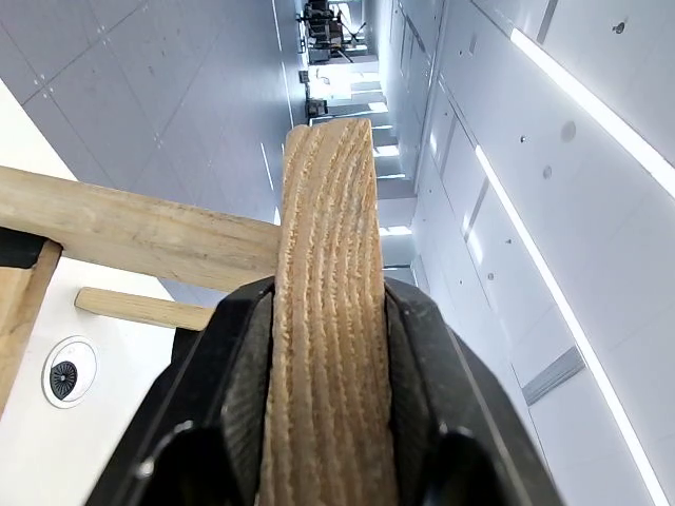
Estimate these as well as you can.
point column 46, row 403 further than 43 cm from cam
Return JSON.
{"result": false}

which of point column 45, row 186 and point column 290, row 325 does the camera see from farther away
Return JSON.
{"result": "point column 45, row 186"}

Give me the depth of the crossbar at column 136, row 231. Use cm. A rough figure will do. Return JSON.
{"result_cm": 11}

